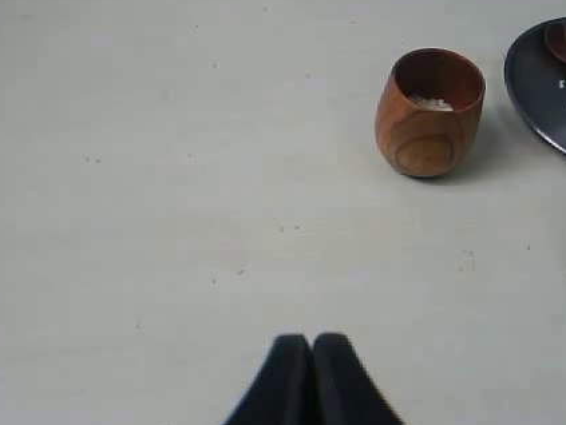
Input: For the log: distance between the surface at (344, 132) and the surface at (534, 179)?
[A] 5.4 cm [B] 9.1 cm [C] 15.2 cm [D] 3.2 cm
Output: C
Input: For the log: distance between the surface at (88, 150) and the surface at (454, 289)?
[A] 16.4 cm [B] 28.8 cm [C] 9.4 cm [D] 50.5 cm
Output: B
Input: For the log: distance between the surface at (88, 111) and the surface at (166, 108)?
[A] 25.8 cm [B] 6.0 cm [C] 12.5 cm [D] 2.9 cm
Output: B
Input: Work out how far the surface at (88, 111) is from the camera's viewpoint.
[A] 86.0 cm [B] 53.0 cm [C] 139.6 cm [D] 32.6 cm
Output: B
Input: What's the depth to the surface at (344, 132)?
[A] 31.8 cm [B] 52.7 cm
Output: B
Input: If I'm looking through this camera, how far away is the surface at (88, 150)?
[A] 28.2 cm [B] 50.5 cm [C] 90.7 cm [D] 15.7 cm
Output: B
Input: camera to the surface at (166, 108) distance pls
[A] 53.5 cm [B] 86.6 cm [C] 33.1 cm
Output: A
